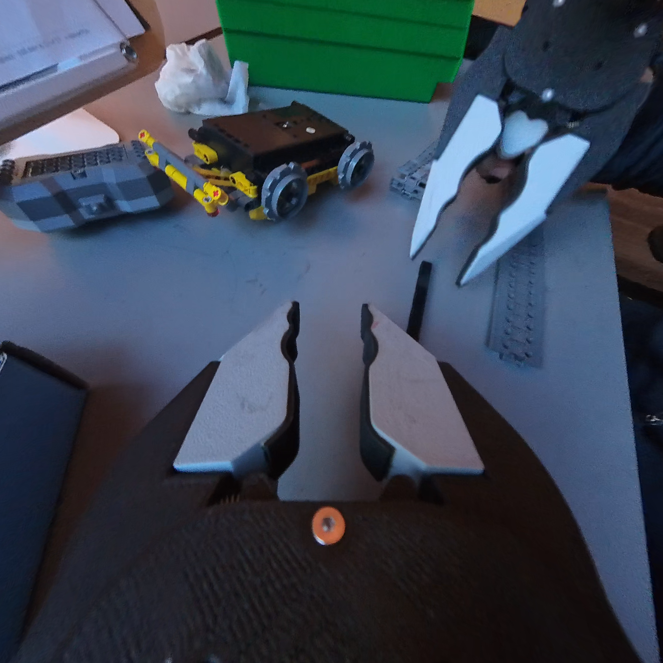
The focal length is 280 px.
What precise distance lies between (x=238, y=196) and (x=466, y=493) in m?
0.216

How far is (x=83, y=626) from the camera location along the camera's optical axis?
0.129 feet

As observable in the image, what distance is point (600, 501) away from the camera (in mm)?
162

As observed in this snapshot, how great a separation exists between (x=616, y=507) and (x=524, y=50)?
0.880 feet

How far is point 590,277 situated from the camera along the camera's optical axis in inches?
10.00

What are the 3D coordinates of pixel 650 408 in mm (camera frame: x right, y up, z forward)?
(251, -61, 219)

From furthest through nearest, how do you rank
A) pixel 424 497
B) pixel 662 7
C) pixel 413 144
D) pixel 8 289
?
1. pixel 413 144
2. pixel 8 289
3. pixel 662 7
4. pixel 424 497

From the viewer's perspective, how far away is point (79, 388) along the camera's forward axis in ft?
0.506

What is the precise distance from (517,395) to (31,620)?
27.3cm

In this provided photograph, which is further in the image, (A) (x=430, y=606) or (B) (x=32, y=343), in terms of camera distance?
(B) (x=32, y=343)

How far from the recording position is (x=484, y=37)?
1.584 feet

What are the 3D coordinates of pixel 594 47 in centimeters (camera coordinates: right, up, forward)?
(14.1, 15.2, 14.9)

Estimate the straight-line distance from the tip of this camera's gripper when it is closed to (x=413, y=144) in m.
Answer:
0.295

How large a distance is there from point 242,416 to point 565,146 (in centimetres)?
22.8

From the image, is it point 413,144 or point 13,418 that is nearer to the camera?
point 13,418

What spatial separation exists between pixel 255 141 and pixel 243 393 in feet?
0.641

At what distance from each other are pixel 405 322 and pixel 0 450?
0.708ft

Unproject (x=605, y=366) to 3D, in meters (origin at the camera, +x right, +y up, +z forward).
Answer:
(0.206, -0.026, 0.209)

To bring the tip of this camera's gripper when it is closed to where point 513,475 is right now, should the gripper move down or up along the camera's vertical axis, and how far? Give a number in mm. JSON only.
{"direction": "down", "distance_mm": 47}

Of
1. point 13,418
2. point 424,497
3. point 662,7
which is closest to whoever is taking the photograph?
point 424,497

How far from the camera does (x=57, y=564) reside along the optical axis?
0.410ft

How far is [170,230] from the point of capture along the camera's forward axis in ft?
0.749

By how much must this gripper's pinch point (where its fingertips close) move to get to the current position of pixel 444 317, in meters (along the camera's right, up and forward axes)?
(0.088, -0.004, 0.063)

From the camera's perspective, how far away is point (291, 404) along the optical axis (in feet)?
0.257

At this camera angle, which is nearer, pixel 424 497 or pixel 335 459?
pixel 424 497

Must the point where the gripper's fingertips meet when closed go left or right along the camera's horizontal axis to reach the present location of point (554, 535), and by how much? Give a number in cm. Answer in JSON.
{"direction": "right", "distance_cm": 4.2}

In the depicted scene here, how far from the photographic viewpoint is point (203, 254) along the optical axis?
0.720ft
